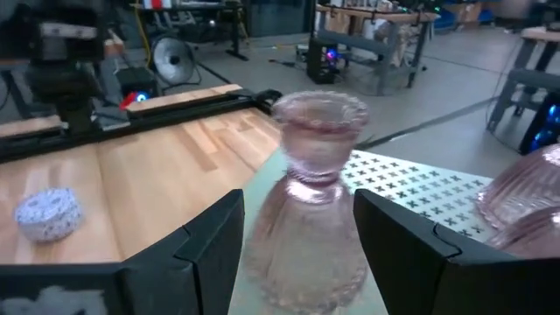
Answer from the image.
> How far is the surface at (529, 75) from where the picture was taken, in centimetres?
210 centimetres.
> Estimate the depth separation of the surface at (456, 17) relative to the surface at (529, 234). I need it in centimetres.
522 centimetres.
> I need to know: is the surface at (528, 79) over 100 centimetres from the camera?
Yep.
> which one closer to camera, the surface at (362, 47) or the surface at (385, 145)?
The surface at (385, 145).
